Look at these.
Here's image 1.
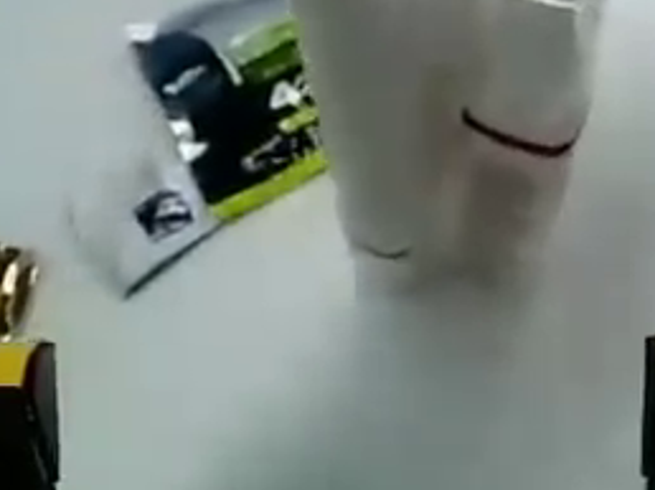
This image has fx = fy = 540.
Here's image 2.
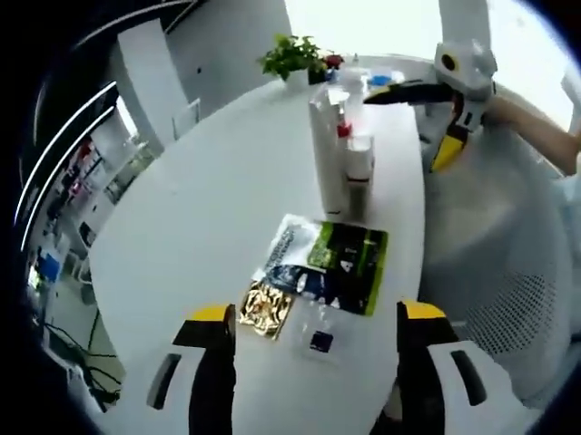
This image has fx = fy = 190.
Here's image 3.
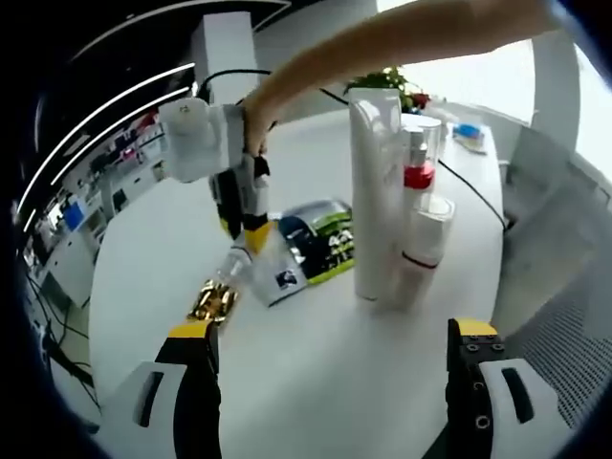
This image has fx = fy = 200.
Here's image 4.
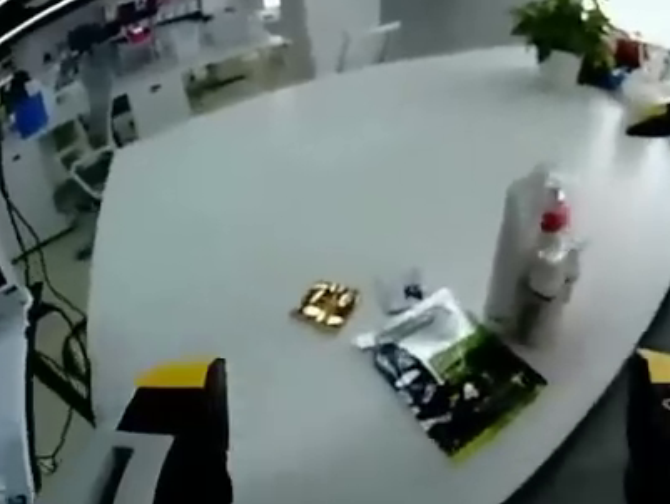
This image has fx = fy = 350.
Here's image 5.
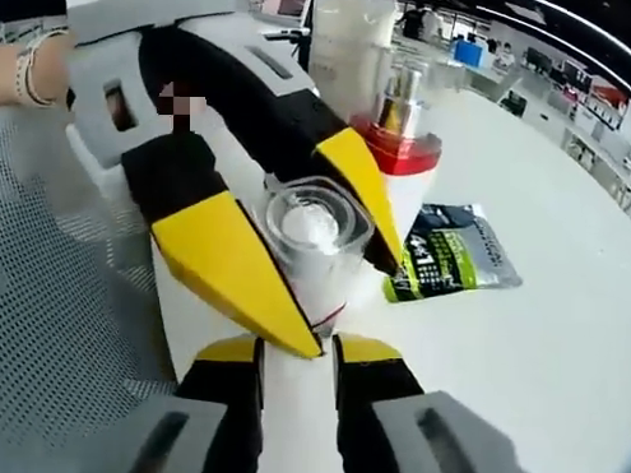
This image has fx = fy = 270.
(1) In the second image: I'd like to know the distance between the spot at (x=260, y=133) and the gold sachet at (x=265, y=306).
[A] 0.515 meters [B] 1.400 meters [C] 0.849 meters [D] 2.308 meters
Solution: [A] 0.515 meters
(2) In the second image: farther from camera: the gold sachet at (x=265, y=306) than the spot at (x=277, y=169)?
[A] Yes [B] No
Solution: [B] No
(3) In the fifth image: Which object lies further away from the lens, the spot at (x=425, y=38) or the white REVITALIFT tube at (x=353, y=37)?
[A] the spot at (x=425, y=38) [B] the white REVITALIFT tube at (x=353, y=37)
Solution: [A] the spot at (x=425, y=38)
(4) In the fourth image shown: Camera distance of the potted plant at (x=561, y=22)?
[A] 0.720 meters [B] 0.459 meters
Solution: [A] 0.720 meters
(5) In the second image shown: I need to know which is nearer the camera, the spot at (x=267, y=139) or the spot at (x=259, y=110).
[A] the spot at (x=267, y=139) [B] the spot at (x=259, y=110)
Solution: [A] the spot at (x=267, y=139)
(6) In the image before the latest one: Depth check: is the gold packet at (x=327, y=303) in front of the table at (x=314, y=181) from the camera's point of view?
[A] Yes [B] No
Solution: [A] Yes
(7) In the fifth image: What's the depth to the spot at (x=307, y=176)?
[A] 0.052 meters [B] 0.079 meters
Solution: [B] 0.079 meters
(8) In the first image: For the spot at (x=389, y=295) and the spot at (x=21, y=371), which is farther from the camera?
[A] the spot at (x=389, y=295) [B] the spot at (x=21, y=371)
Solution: [A] the spot at (x=389, y=295)
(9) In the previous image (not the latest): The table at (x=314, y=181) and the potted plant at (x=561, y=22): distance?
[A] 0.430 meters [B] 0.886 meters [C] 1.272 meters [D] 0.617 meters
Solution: [B] 0.886 meters
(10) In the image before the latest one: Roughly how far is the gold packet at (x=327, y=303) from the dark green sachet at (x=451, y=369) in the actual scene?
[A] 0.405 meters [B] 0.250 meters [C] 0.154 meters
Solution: [C] 0.154 meters
